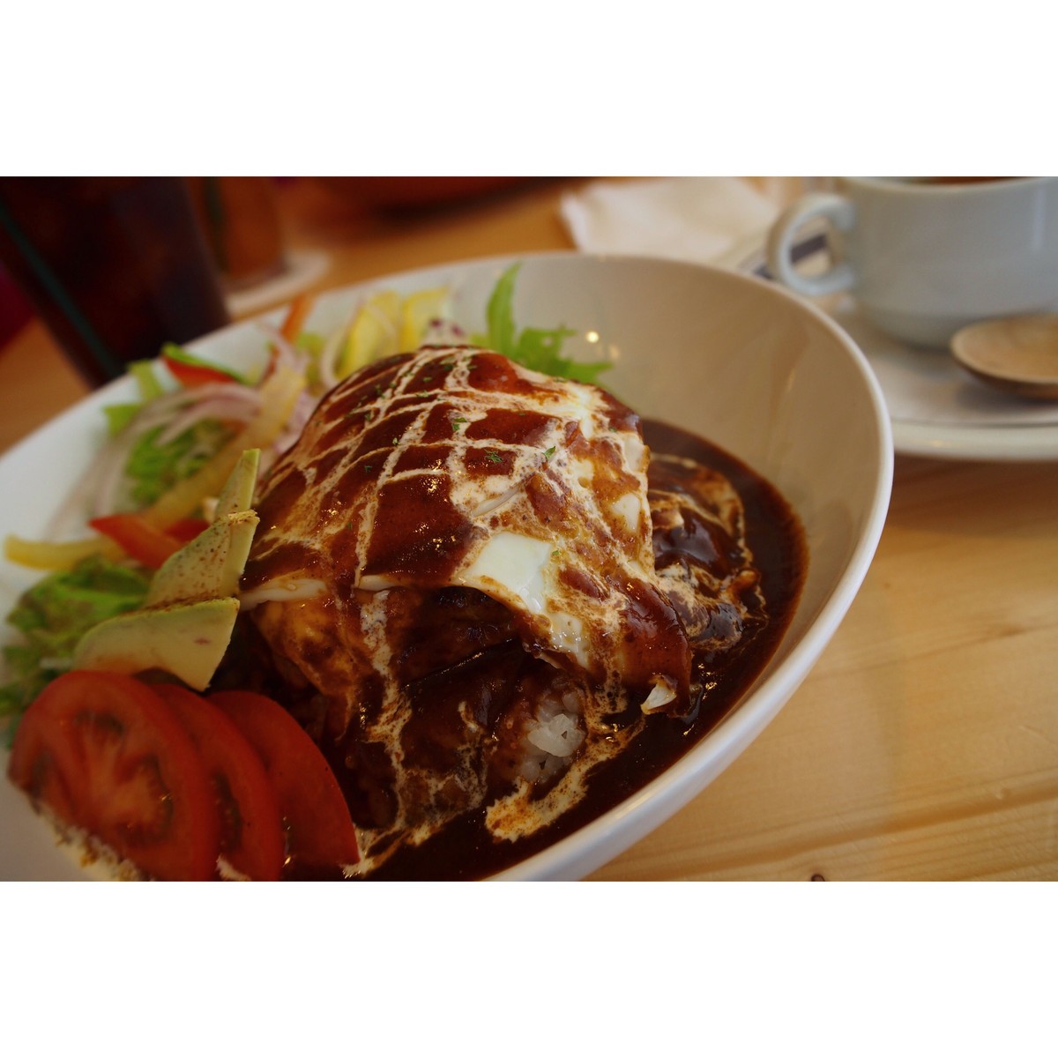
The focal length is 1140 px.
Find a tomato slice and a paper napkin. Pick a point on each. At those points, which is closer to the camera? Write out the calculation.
Tomato slice: pixel (120, 772), depth ≈ 28.2 cm
Paper napkin: pixel (671, 217), depth ≈ 55.4 cm
Compare the depths: 28.2 < 55.4
Closer: tomato slice
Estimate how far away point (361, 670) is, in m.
0.282
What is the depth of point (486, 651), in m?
0.287
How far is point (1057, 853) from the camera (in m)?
0.250
